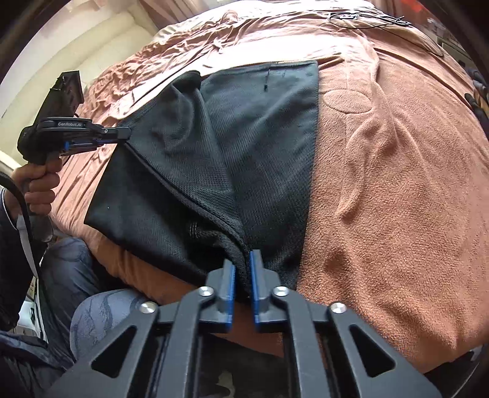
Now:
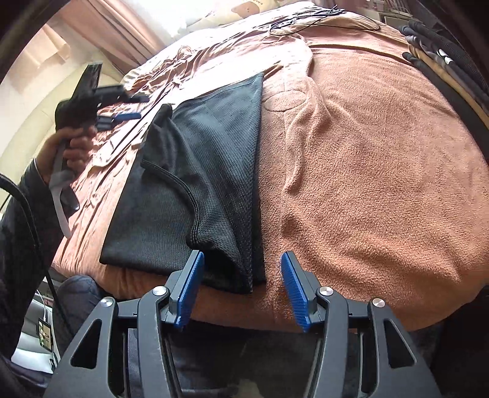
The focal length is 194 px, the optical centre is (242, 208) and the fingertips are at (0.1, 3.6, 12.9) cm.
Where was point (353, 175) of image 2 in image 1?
[410, 220]
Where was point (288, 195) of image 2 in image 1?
[341, 223]
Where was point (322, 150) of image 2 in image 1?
[384, 177]
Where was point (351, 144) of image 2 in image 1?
[414, 183]
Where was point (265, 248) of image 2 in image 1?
[301, 277]
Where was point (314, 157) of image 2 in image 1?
[375, 183]
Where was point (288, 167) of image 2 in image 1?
[345, 185]
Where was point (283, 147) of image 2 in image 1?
[342, 158]
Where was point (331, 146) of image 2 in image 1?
[393, 176]
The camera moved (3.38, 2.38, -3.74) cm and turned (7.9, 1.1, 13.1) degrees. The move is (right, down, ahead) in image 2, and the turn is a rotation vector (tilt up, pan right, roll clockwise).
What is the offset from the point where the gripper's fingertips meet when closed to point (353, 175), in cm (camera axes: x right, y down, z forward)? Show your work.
In image 1: (410, 220)
Lens distortion: too large to triangulate
Depth by eye ≈ 15.2 cm
Right of the camera ≈ 10.0 cm
Down from the camera ≈ -3.0 cm
Offset = (right, down, depth) − fingertips = (10.0, -3.0, 15.2) − (0.1, 3.6, 12.9) = (9.9, -6.6, 2.3) cm
If I closed now, would that point be between the fingertips? no
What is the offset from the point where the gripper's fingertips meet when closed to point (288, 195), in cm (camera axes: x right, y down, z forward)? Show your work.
In image 1: (341, 223)
Lens distortion: too large to triangulate
Depth by eye ≈ 17.0 cm
Right of the camera = (x − centre x) × depth ÷ focal length = (288 − 242) × 17.0 ÷ 194 = 4.0 cm
Down from the camera = (y − centre y) × depth ÷ focal length = (195 − 208) × 17.0 ÷ 194 = -1.1 cm
Offset = (right, down, depth) − fingertips = (4.0, -1.1, 17.0) − (0.1, 3.6, 12.9) = (3.9, -4.7, 4.1) cm
If I closed now, would that point be between the fingertips? no
